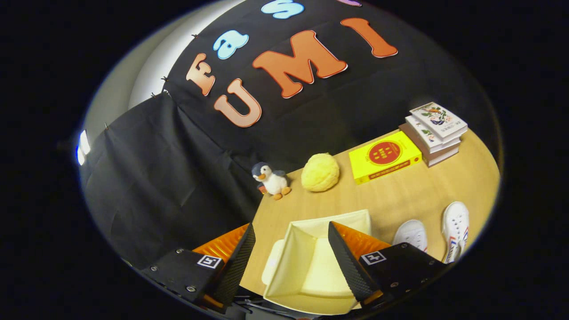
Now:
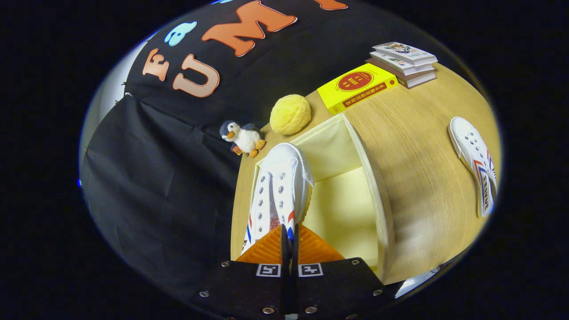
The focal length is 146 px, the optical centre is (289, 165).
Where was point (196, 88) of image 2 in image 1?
[236, 116]
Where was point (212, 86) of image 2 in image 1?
[252, 120]
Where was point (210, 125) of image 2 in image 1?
[240, 153]
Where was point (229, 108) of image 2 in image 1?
[262, 144]
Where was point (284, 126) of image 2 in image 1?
[313, 186]
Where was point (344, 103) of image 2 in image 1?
[369, 176]
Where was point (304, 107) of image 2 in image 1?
[334, 173]
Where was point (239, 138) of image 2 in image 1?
[268, 181]
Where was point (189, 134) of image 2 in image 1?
[217, 156]
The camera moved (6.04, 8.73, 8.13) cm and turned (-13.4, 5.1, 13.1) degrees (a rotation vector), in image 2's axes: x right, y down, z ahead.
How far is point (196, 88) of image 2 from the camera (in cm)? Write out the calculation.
Match in image 1: (236, 116)
Lens distortion: too large to triangulate
Depth by eye ≈ 59.4 cm
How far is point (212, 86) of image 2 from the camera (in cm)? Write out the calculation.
Match in image 1: (252, 120)
Lens distortion: too large to triangulate
Depth by eye ≈ 60.5 cm
